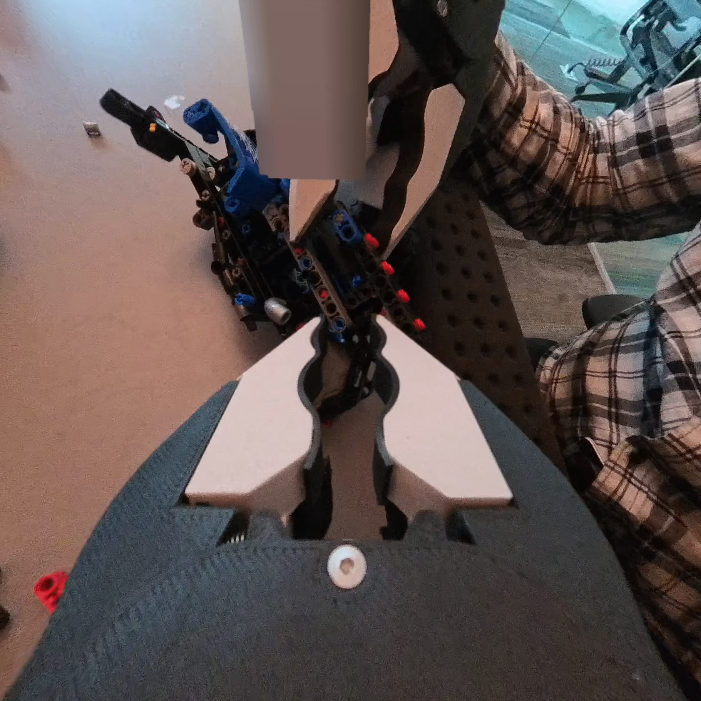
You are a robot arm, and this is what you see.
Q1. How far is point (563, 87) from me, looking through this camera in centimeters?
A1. Maybe 226.0 cm.

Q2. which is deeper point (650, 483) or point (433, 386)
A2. That would be point (650, 483).

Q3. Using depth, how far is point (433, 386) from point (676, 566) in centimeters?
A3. Around 32.0 cm, point to point.

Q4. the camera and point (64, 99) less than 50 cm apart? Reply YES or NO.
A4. YES

